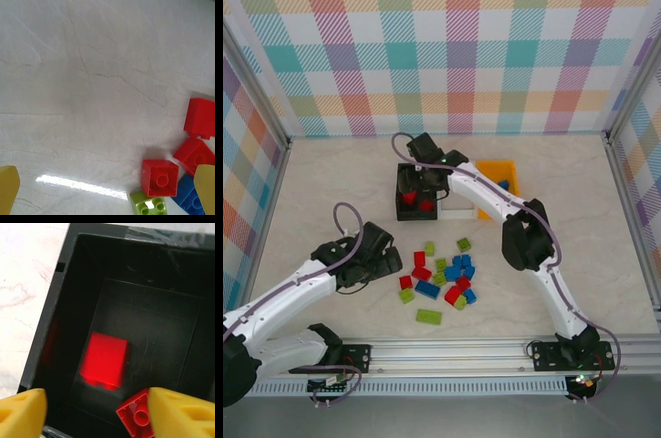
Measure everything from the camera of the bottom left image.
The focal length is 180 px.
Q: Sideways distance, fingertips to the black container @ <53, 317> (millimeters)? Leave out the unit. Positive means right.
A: -29
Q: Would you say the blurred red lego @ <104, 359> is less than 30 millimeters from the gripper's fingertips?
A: no
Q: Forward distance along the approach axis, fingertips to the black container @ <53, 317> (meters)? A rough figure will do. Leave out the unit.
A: 0.05
